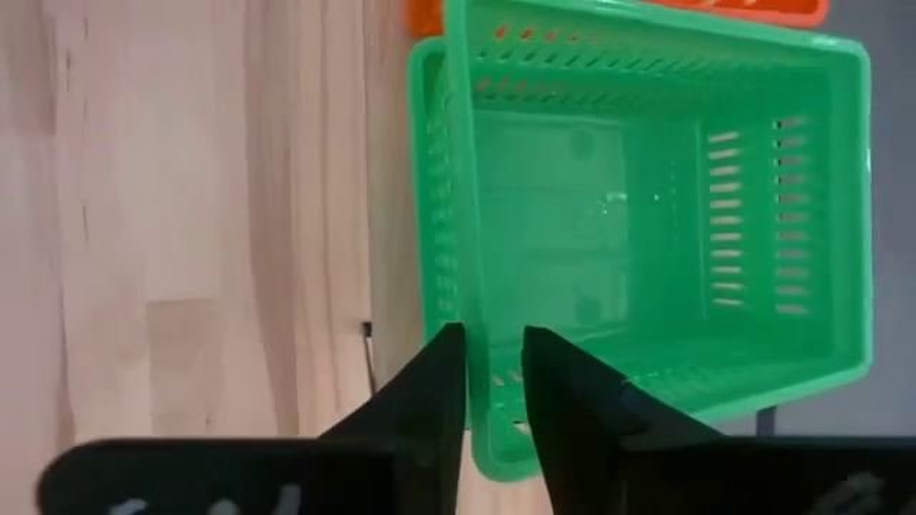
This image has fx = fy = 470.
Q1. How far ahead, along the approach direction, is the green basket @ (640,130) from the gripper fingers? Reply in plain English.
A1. Depth-wise, along the approach, the green basket lies in front of the fingers by 12.1 centimeters.

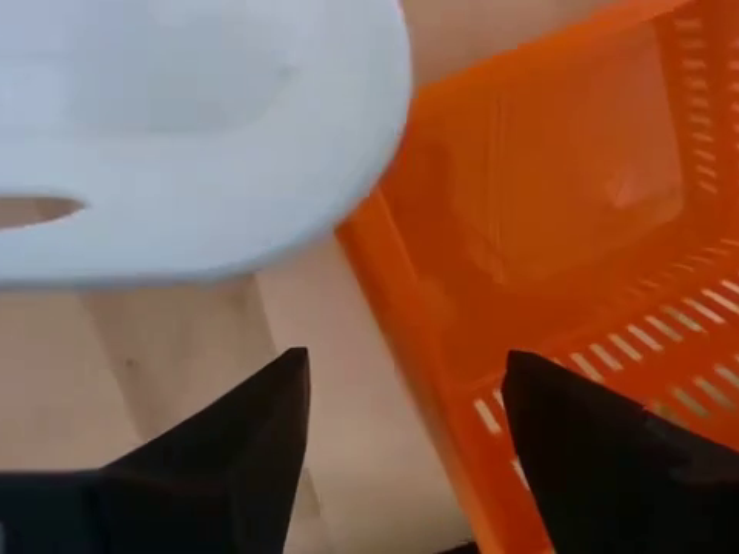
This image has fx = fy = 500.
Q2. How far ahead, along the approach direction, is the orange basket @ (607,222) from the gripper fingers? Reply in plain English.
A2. Depth-wise, along the approach, the orange basket lies in front of the fingers by 5.2 centimeters.

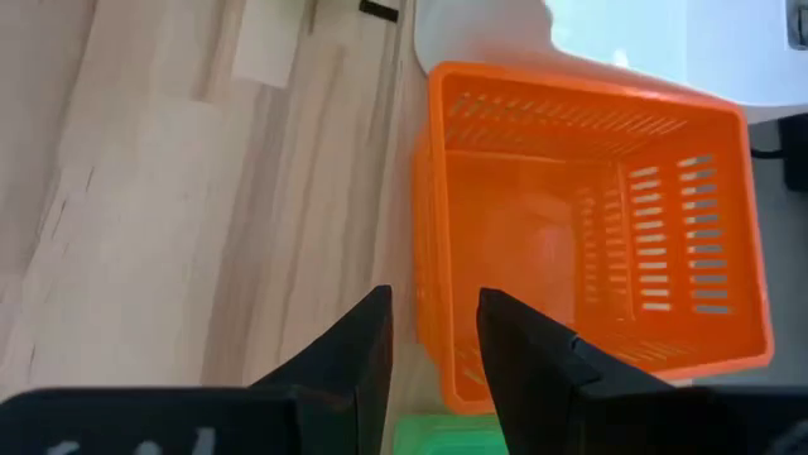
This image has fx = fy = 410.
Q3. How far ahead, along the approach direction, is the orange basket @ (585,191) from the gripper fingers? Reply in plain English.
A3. Depth-wise, along the approach, the orange basket lies in front of the fingers by 27.2 centimeters.

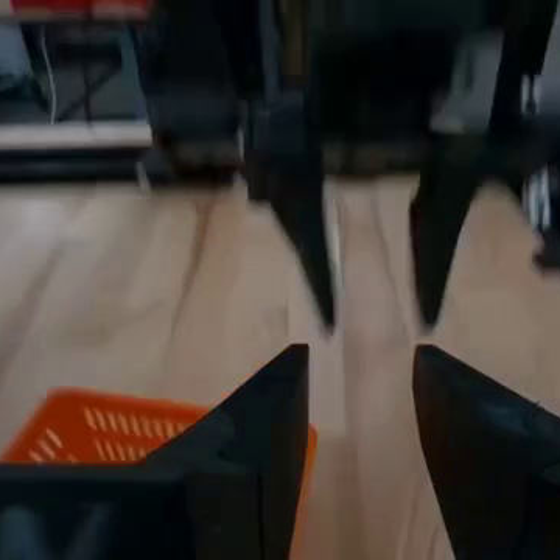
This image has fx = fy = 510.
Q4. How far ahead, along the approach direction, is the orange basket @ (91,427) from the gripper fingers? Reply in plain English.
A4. Depth-wise, along the approach, the orange basket @ (91,427) lies in front of the fingers by 14.2 centimeters.

